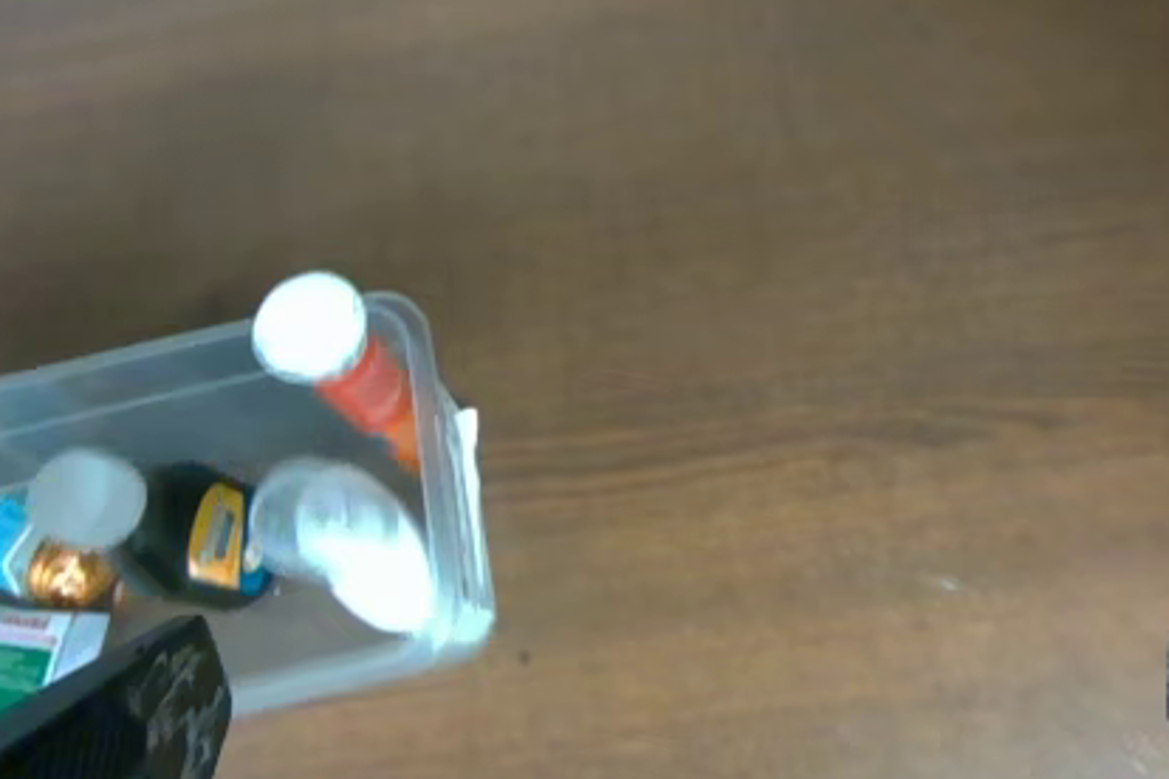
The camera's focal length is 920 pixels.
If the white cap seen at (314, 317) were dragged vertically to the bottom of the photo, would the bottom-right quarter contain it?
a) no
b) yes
a
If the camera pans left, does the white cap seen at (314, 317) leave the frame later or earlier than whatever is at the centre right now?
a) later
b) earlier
a
